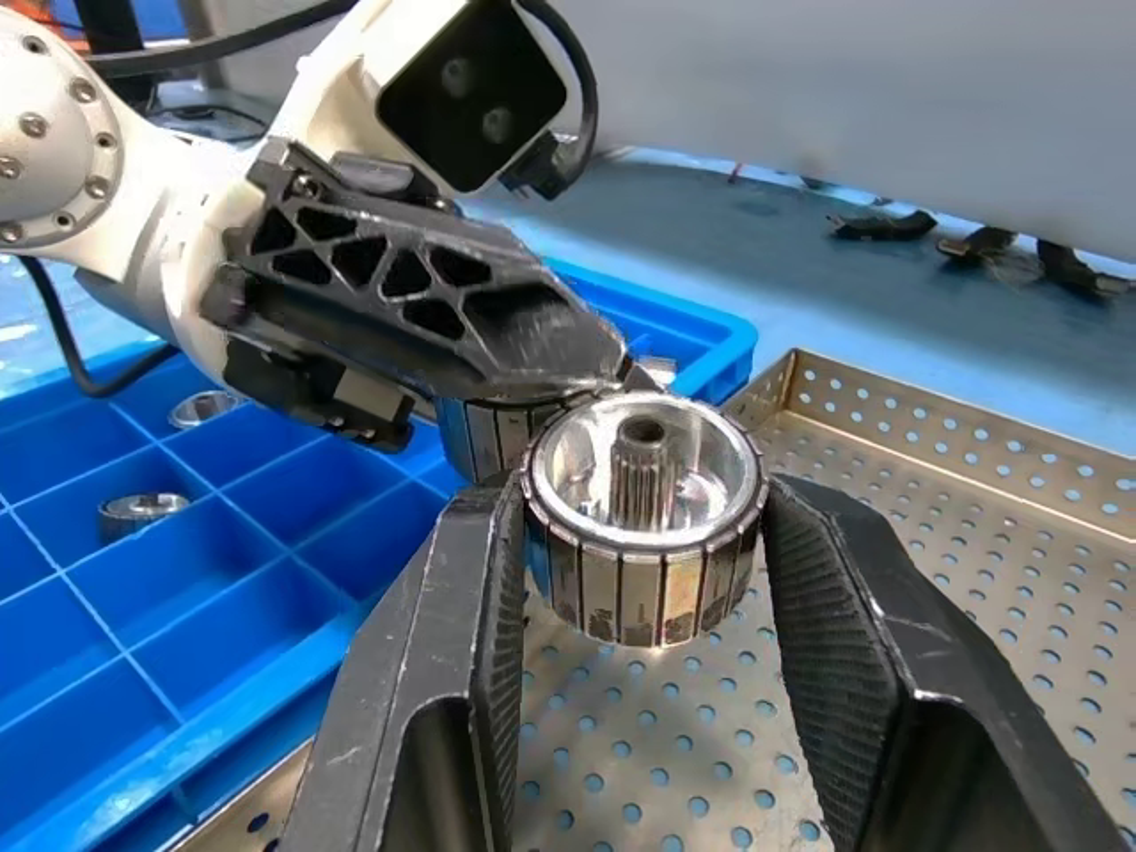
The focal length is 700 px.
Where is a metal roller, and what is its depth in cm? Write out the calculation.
Position in the image: (645, 483)
Endpoints: (644, 393), (644, 645)
Span in pixels = 645 - 393 = 252 px
Actual span: about 3.5 cm
Depth = focal length * actual span / span in pixels = 700 * 3.5 / 252 = 9.7 cm
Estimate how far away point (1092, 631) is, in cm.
26.8
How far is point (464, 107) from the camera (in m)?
0.158
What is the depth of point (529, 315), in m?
0.113
